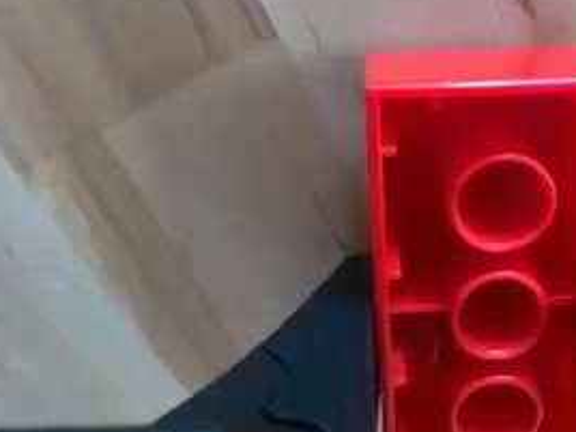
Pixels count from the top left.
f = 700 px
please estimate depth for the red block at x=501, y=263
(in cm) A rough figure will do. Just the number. 9
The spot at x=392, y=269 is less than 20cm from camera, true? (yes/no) Yes.
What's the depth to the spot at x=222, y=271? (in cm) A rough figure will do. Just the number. 11
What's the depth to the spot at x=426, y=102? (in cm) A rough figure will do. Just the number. 8
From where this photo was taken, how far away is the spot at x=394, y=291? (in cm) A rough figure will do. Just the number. 9
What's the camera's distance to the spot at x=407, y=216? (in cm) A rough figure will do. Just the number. 9
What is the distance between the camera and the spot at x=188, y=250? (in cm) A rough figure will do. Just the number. 11
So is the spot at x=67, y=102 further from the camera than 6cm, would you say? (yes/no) Yes.
